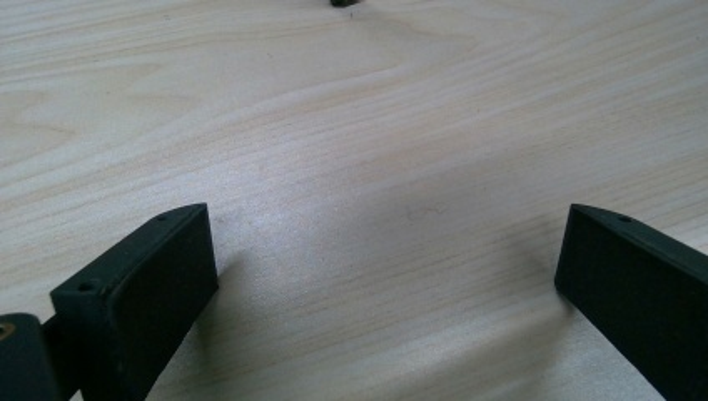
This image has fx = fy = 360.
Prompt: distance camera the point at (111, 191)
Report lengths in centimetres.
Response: Approx. 13.8 centimetres.

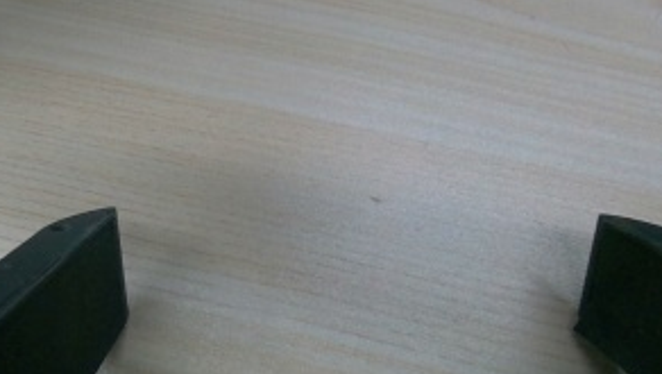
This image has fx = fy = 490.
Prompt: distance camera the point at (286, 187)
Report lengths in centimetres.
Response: Approx. 14.4 centimetres.

